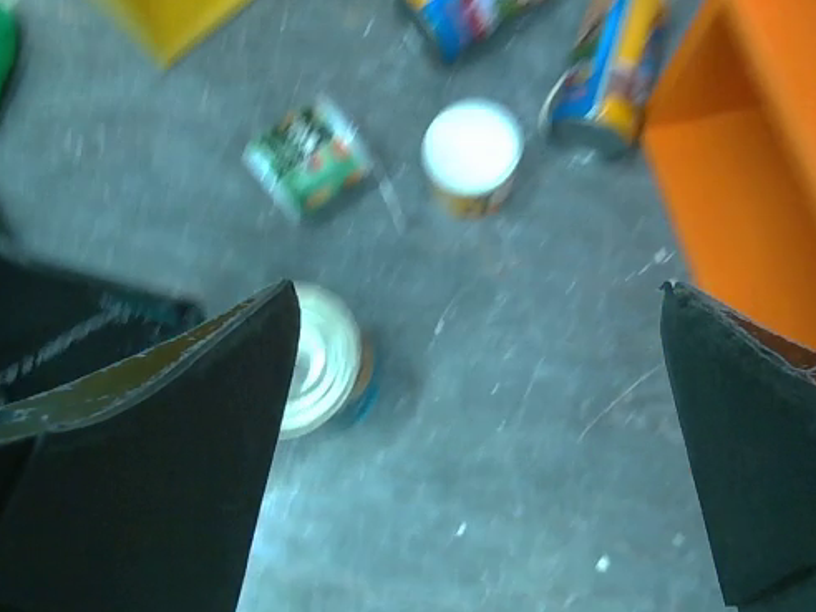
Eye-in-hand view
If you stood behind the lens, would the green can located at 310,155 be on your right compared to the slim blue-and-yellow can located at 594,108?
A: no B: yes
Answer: A
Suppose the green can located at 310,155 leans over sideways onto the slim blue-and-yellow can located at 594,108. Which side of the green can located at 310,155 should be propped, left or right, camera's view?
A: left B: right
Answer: B
